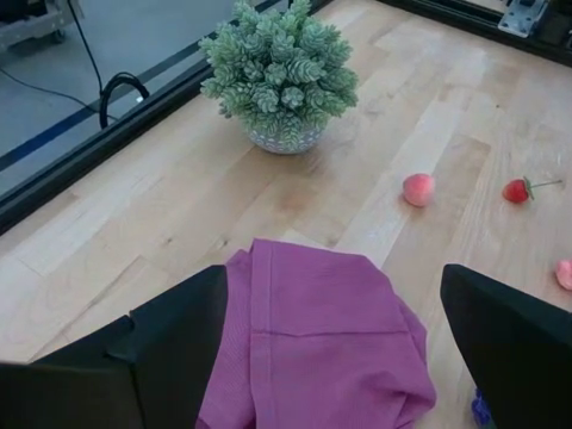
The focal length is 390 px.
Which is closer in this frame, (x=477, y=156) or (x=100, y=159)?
(x=100, y=159)

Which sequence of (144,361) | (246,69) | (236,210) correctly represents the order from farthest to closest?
(236,210) > (246,69) > (144,361)

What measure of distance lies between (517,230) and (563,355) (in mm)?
378

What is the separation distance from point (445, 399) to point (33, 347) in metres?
0.313

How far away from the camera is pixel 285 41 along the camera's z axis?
0.337 meters

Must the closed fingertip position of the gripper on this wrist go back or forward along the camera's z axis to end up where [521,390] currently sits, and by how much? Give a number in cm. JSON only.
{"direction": "back", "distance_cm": 3.7}

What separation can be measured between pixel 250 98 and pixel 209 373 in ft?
0.977

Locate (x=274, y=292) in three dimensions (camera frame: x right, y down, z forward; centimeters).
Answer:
(-0.8, 5.9, 29.2)

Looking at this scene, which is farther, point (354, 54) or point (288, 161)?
point (354, 54)

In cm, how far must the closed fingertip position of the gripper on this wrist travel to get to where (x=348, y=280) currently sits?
19.7

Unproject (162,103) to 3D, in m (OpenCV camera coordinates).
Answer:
(-0.146, -0.132, 0.465)

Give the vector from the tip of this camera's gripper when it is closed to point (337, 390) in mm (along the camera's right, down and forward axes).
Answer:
(20, 98, 147)

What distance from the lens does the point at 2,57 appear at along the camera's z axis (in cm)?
192.1

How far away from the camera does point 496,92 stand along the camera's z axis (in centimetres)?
54.3

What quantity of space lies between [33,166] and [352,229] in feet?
5.111

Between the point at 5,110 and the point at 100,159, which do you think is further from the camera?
the point at 5,110

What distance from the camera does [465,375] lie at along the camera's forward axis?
0.960 ft

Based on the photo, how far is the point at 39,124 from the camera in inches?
65.58

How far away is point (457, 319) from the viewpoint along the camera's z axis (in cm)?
9.6

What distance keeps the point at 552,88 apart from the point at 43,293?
693mm

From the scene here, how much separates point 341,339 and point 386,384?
43mm

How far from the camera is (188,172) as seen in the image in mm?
415

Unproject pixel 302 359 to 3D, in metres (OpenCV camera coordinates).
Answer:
(0.011, 0.101, 0.268)

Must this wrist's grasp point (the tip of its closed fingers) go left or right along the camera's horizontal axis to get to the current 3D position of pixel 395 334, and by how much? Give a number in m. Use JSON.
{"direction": "right", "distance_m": 0.067}

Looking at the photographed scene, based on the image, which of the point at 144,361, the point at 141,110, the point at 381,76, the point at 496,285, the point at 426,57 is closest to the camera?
the point at 144,361

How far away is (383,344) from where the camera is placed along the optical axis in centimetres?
28.2

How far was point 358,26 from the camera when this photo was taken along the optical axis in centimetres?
63.8
